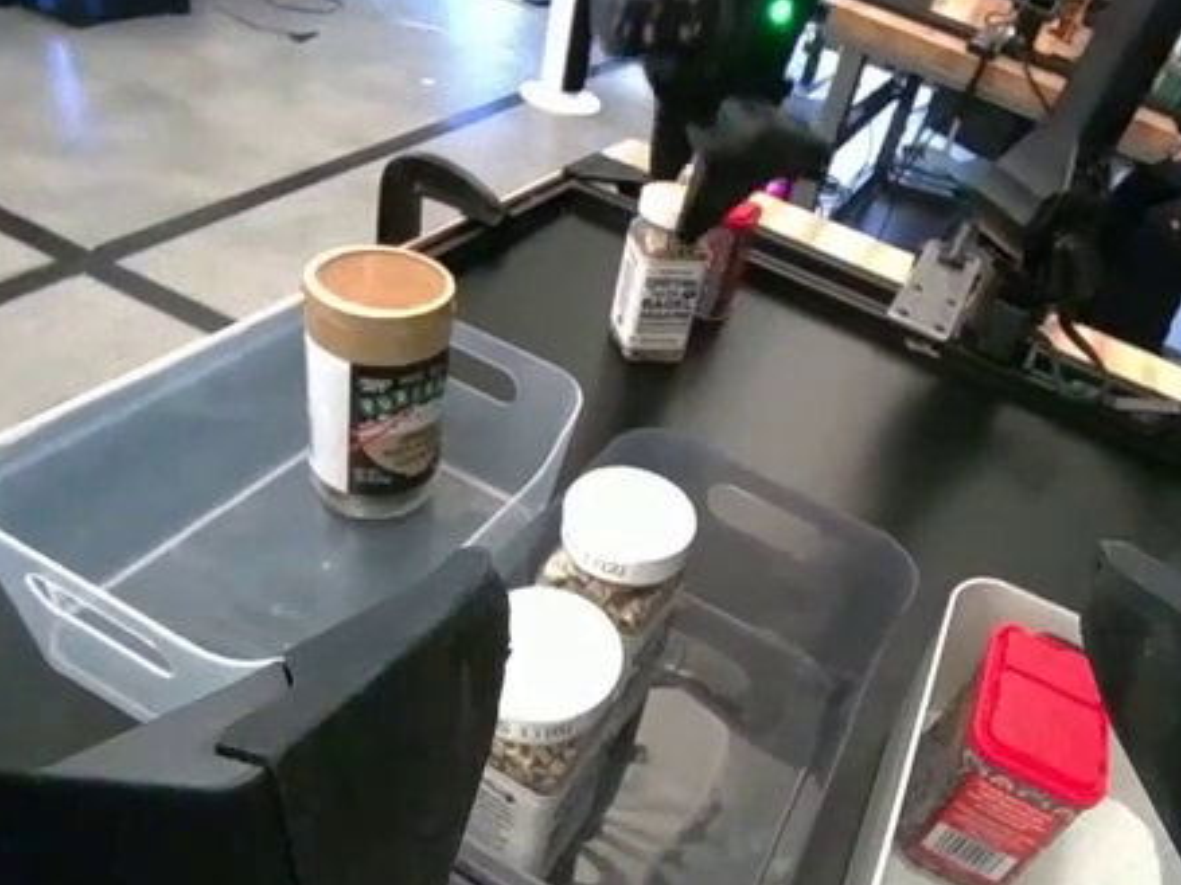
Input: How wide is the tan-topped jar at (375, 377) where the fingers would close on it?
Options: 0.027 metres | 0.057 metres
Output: 0.057 metres
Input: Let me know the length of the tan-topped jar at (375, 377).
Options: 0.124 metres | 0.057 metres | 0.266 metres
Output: 0.124 metres
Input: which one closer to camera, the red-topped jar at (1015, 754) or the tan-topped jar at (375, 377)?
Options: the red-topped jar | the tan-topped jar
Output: the red-topped jar
